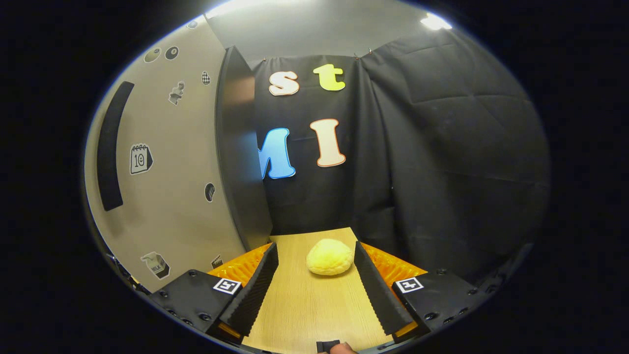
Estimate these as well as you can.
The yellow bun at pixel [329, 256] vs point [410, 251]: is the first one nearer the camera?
yes
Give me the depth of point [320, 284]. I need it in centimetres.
around 41.5 centimetres
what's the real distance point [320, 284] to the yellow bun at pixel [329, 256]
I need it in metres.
around 0.122 metres
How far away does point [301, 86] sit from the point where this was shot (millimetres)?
around 806 millimetres
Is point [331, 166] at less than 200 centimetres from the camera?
yes
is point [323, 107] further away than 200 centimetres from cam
no
